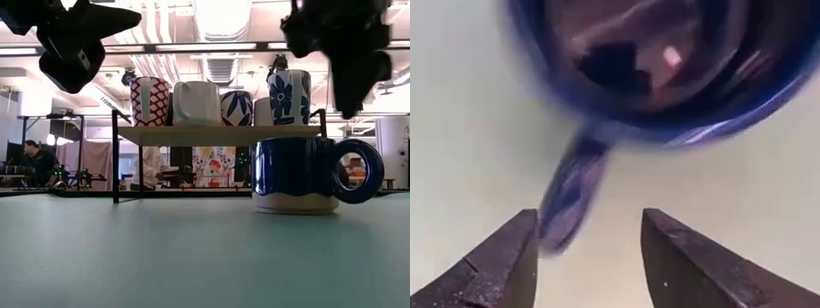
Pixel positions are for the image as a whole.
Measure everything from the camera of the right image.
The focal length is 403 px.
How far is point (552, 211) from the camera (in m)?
0.158
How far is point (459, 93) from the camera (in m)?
0.228
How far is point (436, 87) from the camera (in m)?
0.229
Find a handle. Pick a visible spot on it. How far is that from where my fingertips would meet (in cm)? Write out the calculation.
Where the fingertips would meet: pixel (600, 234), depth ~ 10.9 cm
Handle: pixel (569, 194), depth ~ 15.6 cm
Ahead = object depth - fingertip depth = 15.6 - 10.9 = 4.7 cm
Right of the fingertips ~ -0.7 cm
Down from the fingertips ~ -0.7 cm
Total distance = sqrt(ahead**2 + right**2 + down**2) = sqrt(4.7**2 + (-0.7)**2 + (-0.7)**2) = 4.8 cm
